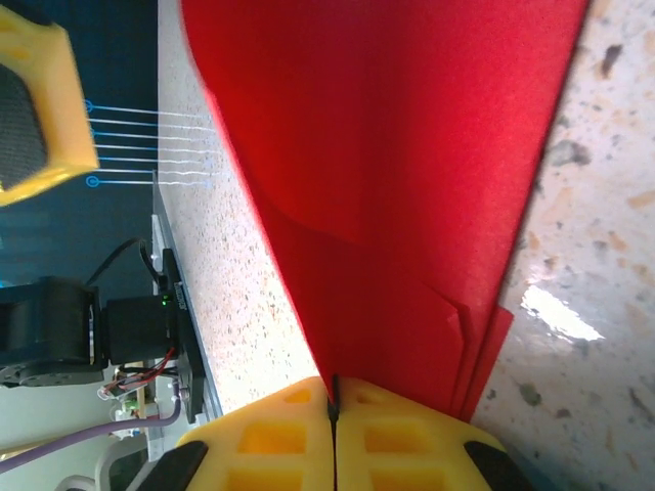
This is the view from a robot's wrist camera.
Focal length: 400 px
The depth at point column 140, row 88 is 55 cm.
Point column 8, row 288 and point column 509, row 182 sit about 39 cm from each other.
Taking depth into account, point column 72, row 96 and point column 89, row 72 are 54 cm apart.
